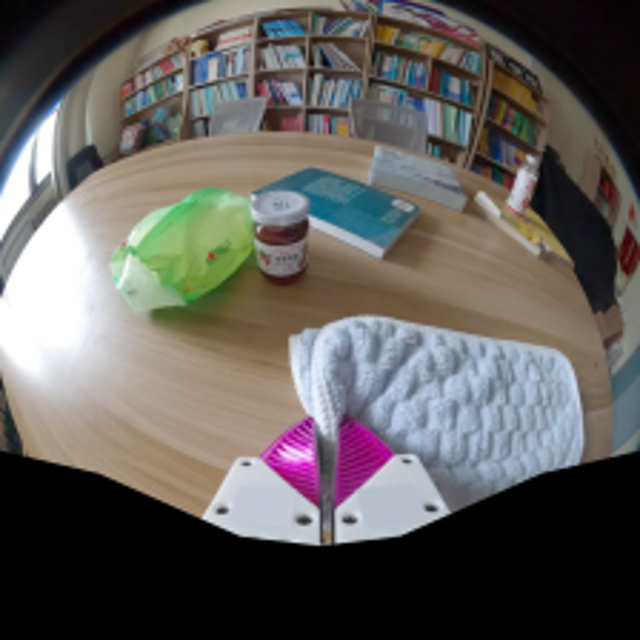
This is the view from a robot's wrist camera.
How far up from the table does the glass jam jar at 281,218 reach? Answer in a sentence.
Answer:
I'd say 91 millimetres.
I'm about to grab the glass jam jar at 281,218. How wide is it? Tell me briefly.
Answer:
Somewhere near 50 millimetres.
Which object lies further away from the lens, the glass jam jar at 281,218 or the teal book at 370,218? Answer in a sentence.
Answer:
It would be the teal book.
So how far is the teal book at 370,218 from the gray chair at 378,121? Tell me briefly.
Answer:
About 1129 millimetres.
